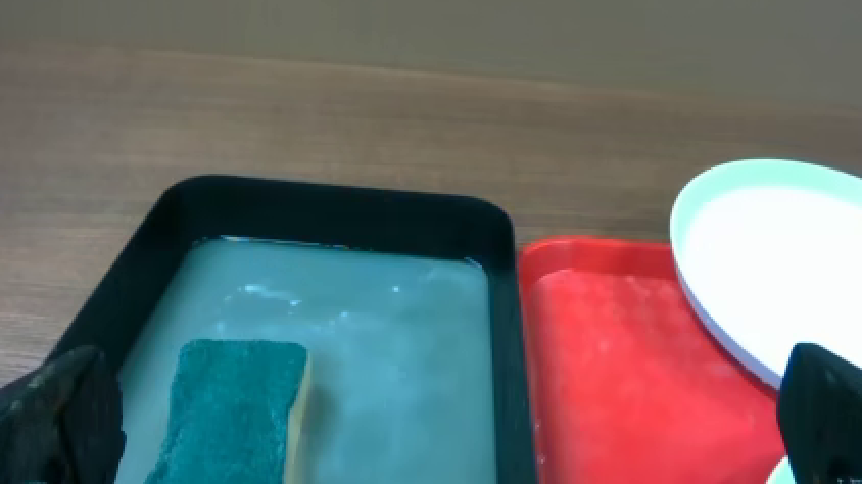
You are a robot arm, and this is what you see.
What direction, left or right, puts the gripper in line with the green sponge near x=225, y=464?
left

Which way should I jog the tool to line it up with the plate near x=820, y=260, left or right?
right

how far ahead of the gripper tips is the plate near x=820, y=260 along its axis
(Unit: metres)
0.261 m

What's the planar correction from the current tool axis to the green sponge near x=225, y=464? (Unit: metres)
0.079 m to the left, then 0.132 m down

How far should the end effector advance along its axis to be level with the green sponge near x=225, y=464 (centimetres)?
9.0 cm

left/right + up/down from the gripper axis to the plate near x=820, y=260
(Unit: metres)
0.226 m to the right, then 0.167 m down

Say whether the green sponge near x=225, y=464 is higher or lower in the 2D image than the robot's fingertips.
lower

